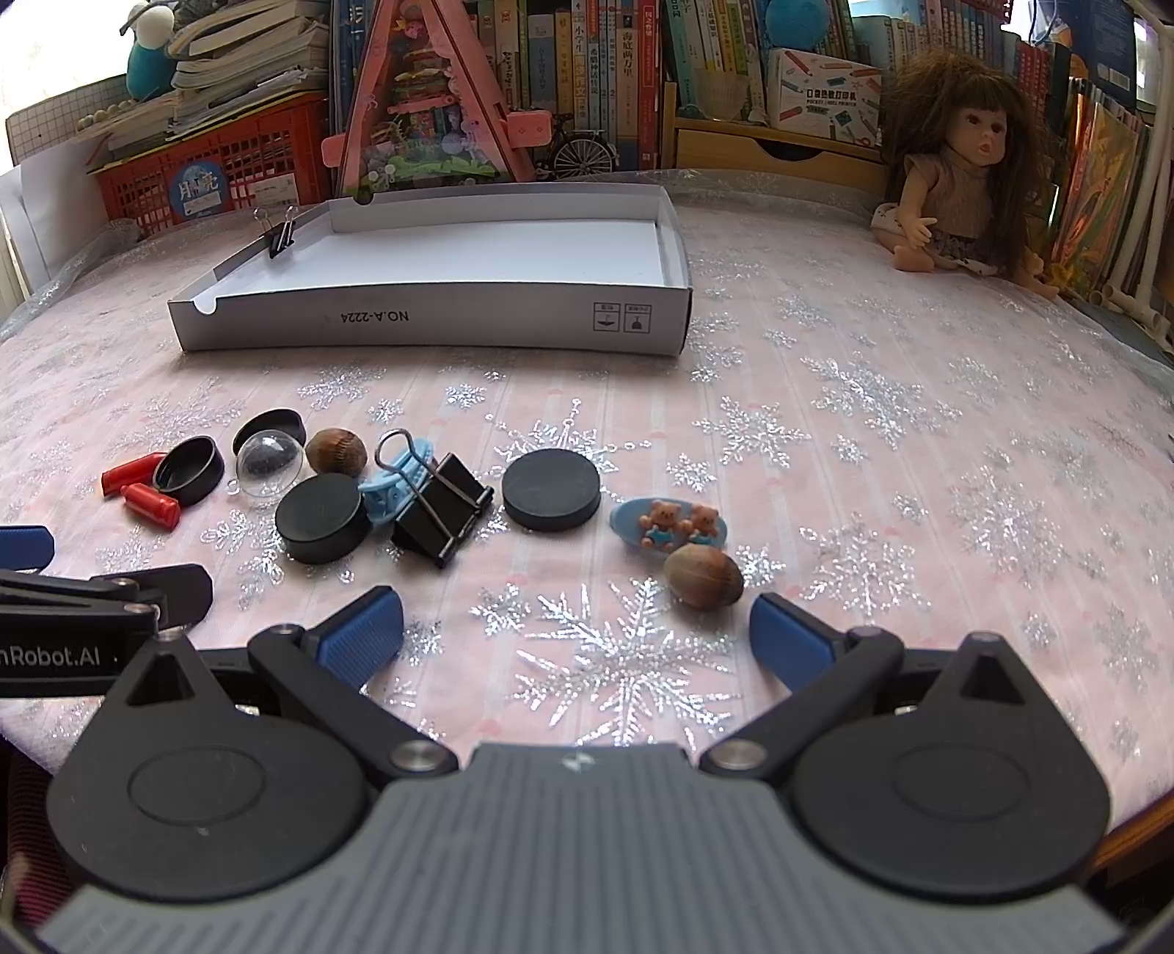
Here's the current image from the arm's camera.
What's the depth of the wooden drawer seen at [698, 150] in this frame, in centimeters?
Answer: 47.8 cm.
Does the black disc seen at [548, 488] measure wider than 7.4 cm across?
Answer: No.
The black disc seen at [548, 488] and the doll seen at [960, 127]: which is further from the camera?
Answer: The doll.
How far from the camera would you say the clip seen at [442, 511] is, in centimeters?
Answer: 17.0 cm.
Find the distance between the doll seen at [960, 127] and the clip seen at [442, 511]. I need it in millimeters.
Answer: 539 mm.
